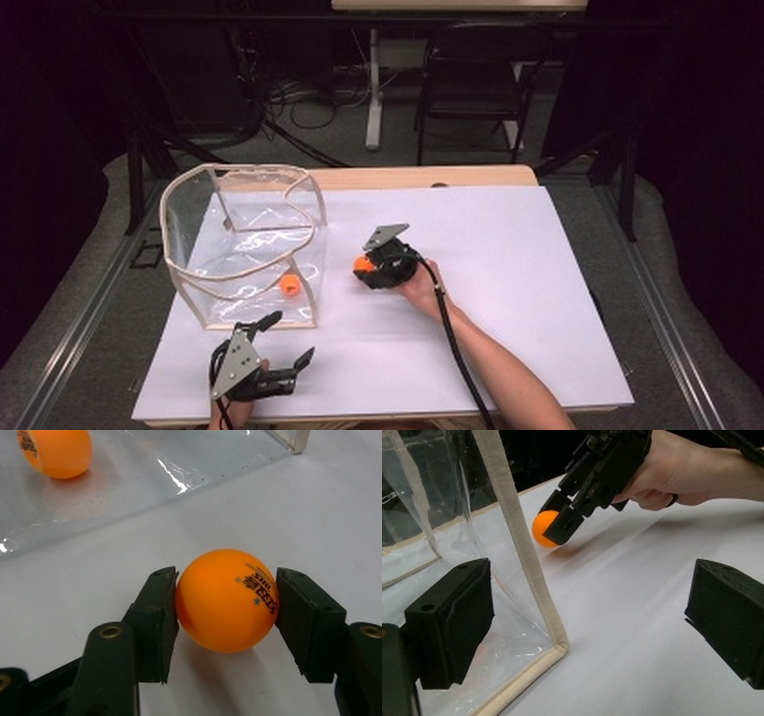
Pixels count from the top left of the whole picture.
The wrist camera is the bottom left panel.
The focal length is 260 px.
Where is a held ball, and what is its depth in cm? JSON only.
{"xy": [226, 600], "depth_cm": 7.6}
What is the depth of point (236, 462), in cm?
19.2
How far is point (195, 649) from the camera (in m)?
0.12
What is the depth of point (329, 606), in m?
0.07
